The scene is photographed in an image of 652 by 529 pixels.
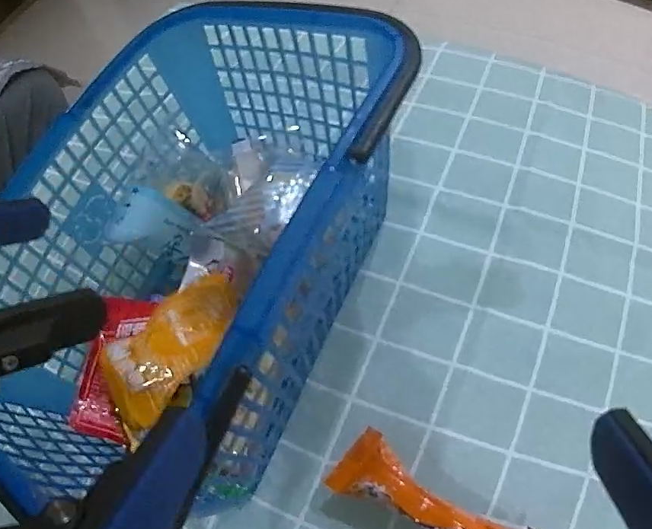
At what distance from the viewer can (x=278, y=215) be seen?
0.212m

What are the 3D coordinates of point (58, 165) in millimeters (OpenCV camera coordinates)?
(-151, -55, 226)

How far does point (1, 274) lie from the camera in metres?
0.210

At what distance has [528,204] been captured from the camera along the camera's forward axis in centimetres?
26.3

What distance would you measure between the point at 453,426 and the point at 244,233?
5.39 inches

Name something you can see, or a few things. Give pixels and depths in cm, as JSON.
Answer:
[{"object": "long orange wrapper", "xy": [433, 514], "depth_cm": 17.2}]

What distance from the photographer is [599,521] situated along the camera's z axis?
0.567 ft

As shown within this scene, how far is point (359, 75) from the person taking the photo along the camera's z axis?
23.6 centimetres

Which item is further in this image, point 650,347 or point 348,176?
point 650,347

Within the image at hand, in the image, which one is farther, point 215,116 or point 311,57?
point 215,116

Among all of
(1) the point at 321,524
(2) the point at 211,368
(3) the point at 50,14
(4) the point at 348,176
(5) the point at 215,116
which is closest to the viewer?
(2) the point at 211,368

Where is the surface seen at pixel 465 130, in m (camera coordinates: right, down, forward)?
(0.093, -0.092, 0.299)

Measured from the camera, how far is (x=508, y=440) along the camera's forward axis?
0.669ft

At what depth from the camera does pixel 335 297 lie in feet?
0.780

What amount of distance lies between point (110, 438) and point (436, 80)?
1.071 feet

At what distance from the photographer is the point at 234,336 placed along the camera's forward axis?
0.138 metres

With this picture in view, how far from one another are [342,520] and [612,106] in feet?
1.089

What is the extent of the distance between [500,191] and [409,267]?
77 millimetres
